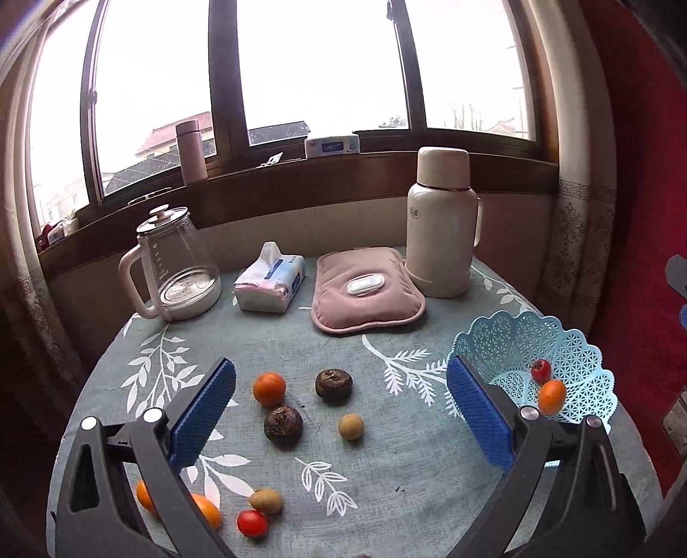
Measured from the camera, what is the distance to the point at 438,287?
0.428 metres

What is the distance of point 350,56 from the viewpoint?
56.1 cm

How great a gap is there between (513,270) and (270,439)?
2.976 ft

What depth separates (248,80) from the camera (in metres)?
0.558

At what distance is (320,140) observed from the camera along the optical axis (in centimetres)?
54.0

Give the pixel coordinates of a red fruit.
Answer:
(252,523)

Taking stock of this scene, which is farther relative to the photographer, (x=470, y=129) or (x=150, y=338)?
(x=470, y=129)

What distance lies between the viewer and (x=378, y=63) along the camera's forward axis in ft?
1.897

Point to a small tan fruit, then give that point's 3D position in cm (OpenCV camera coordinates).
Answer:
[351, 426], at (1.0, 13.8, 23.0)

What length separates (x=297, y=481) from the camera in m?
0.195

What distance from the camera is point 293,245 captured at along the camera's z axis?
64.1 cm

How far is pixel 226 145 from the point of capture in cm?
62.7

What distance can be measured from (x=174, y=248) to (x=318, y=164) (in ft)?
1.184

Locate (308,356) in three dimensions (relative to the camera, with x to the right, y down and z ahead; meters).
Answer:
(-0.043, 0.097, 0.340)

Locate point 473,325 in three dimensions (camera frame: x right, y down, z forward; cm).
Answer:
(15.7, 5.0, 28.4)

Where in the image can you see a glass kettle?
(176, 266)

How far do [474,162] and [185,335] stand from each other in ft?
2.579

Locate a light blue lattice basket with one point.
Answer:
(576, 348)

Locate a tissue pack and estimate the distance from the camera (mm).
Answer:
[271,286], 422 mm

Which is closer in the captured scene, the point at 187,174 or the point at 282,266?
the point at 282,266

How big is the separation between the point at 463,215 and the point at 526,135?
0.755 m

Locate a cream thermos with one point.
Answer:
[442, 223]

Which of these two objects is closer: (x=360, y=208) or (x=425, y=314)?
(x=425, y=314)
